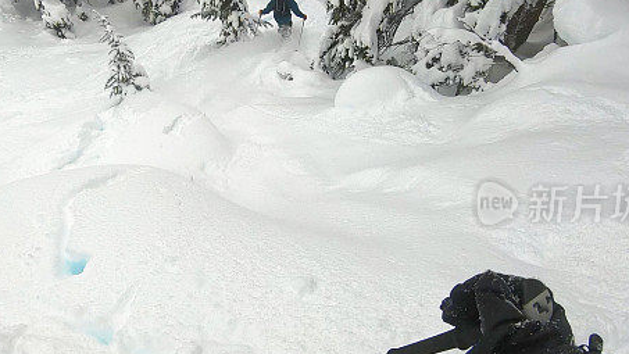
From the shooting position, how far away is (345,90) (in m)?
9.07

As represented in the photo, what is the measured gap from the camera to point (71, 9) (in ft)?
64.1

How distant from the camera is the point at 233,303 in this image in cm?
379

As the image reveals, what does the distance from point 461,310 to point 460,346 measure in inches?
6.4

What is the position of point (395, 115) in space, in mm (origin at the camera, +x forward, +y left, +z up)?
(8490, -1247, 994)

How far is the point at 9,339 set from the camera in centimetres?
353

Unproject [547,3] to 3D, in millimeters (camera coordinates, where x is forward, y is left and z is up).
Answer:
(9967, -4118, 3141)

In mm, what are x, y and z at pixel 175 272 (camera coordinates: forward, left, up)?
(4125, 1254, -858)

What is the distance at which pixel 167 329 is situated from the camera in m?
3.58

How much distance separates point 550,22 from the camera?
1164cm

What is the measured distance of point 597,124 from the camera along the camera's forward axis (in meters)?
6.23

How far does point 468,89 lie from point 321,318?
7.22 metres

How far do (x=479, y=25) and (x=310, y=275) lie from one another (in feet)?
21.0

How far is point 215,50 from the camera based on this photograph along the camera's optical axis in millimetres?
14955

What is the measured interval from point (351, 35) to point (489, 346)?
30.5ft

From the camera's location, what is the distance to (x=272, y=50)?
14.4 meters

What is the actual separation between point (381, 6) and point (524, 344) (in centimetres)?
878

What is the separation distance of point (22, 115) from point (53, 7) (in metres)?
6.56
